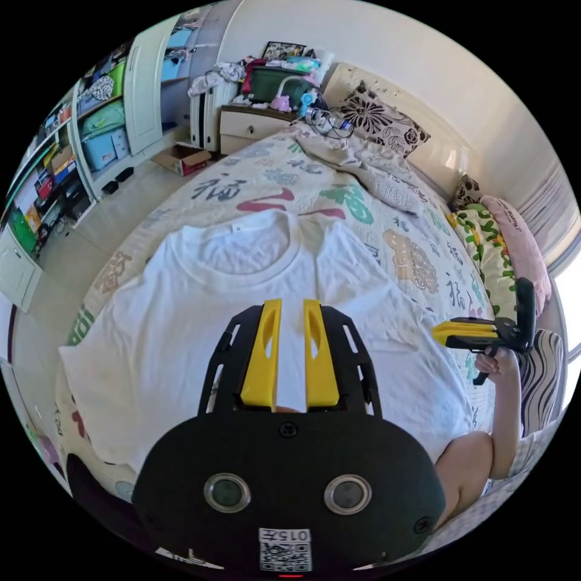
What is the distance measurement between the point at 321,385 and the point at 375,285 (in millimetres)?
217

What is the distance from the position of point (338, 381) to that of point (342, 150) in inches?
23.88

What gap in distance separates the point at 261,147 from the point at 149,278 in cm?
47.3

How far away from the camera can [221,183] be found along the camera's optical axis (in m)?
0.270

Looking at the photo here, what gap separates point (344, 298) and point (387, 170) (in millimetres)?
749

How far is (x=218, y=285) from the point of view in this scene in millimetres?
185

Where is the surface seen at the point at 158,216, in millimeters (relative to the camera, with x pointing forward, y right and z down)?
(213, -223, -132)

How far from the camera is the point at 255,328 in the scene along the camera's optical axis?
91 millimetres

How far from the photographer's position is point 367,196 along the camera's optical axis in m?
0.377

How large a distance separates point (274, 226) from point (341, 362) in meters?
0.222

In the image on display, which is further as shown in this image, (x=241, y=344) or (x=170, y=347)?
(x=170, y=347)

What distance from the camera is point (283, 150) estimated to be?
0.392 metres

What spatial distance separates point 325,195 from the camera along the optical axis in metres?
0.314

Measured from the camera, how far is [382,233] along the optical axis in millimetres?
319

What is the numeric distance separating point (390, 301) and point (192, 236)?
12.04 inches

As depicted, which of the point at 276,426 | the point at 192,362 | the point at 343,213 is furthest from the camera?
the point at 343,213

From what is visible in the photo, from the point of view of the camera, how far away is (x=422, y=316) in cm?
24.4

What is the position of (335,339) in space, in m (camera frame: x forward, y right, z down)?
(0.086, 0.023, 0.023)

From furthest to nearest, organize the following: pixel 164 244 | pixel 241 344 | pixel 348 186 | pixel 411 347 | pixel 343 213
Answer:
1. pixel 348 186
2. pixel 343 213
3. pixel 411 347
4. pixel 164 244
5. pixel 241 344

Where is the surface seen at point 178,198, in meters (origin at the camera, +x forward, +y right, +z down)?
(0.239, -0.208, -0.179)

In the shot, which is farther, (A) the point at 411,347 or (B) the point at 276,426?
(A) the point at 411,347

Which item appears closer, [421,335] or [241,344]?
[241,344]

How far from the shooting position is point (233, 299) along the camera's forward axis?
0.181m
